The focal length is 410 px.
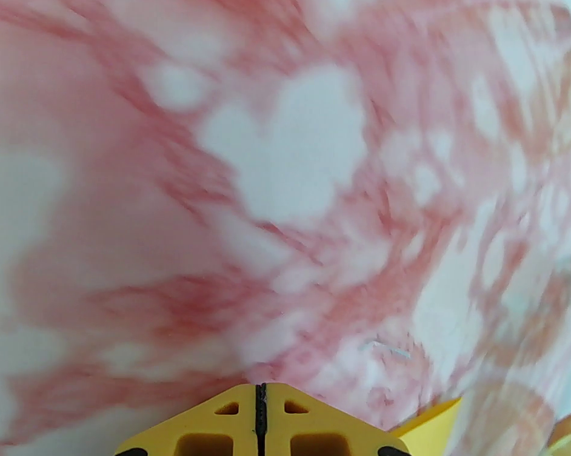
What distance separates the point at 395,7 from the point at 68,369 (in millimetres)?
138

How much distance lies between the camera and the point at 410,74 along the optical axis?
125 millimetres

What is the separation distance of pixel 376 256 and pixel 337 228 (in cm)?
2.0

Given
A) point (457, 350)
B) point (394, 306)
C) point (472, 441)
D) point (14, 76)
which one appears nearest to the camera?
point (14, 76)

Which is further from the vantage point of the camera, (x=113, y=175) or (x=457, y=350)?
(x=457, y=350)

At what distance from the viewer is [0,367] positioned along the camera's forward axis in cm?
5.9

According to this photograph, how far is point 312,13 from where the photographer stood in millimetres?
97

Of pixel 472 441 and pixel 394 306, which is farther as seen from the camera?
pixel 472 441

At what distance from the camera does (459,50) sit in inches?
5.79

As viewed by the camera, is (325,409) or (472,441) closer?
(325,409)

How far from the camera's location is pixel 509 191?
7.50 inches

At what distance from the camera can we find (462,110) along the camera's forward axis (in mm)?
149

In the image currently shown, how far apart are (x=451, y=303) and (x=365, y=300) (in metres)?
0.060

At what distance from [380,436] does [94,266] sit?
0.063m

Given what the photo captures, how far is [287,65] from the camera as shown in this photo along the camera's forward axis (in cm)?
9.3

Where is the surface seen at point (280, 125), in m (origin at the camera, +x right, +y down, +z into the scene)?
(-0.001, -0.024, 0.094)

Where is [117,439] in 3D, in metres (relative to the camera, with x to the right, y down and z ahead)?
(-0.036, 0.048, 0.076)

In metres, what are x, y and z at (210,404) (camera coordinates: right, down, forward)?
(-0.015, 0.037, 0.079)

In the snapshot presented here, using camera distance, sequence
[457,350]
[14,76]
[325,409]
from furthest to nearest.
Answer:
[457,350], [325,409], [14,76]

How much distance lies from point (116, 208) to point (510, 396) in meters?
0.308

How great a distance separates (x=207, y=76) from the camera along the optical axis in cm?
8.1

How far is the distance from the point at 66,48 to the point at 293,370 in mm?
94

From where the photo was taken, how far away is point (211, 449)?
0.240 ft
